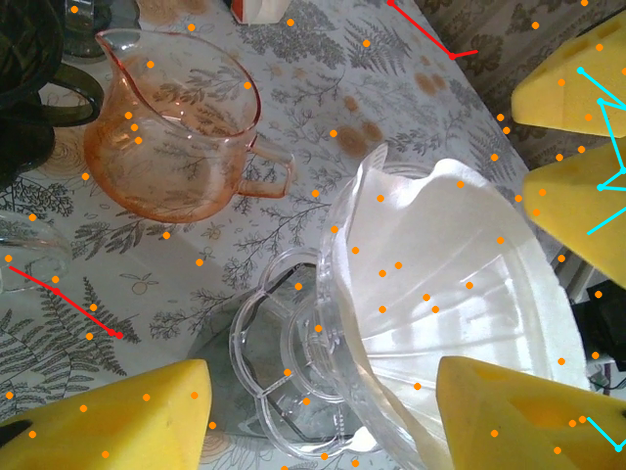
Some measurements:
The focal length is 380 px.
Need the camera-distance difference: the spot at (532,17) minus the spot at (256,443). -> Approximately 35.3 cm
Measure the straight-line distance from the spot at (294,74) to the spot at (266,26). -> Approximately 6.5 cm
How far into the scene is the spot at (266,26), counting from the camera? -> Approximately 40.6 cm
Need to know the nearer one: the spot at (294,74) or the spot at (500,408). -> The spot at (500,408)
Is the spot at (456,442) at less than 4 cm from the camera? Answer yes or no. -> No
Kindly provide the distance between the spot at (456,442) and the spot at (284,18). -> Approximately 45.6 cm
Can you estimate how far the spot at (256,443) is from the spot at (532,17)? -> Approximately 69.7 cm
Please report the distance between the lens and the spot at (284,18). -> Approximately 42.7 cm
